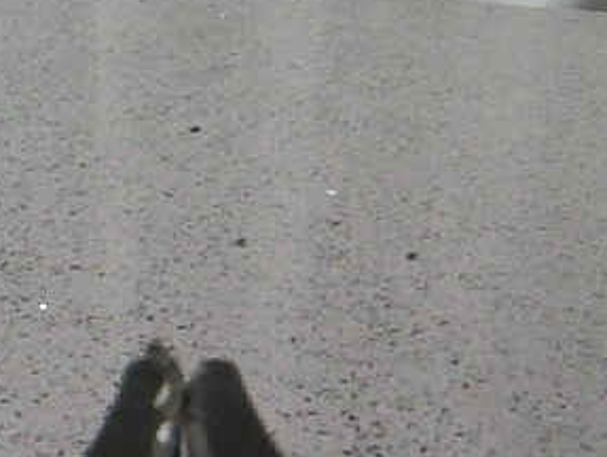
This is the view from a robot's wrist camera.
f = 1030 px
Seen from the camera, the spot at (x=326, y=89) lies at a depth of 49.2 centimetres.
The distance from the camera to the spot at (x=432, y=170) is 42.9 centimetres.
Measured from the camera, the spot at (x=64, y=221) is 37.3 centimetres away.
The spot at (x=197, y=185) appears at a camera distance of 40.4 centimetres.
